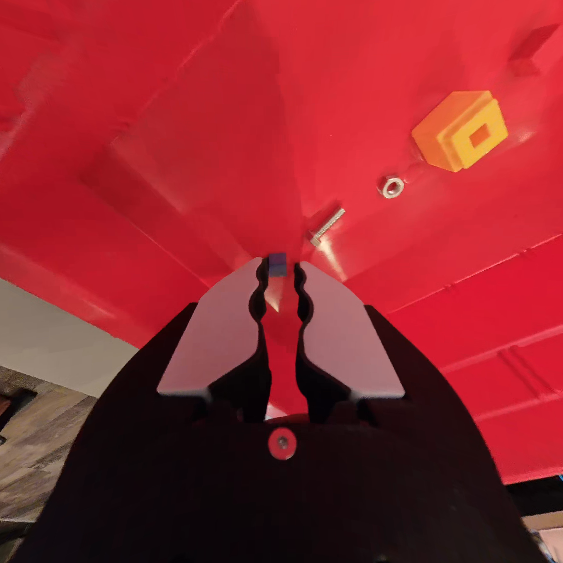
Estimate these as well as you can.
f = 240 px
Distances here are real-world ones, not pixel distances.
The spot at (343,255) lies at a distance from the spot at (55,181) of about 5.6 inches.
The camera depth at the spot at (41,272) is 3.3 inches.
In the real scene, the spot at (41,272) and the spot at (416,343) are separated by 7.8 inches, point to point.
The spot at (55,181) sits 3.7 inches from the camera.
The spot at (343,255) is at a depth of 5.8 inches.
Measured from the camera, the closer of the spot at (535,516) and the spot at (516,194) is the spot at (516,194).
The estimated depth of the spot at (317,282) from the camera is 4.2 inches.
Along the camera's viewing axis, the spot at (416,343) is 6.3 inches out.
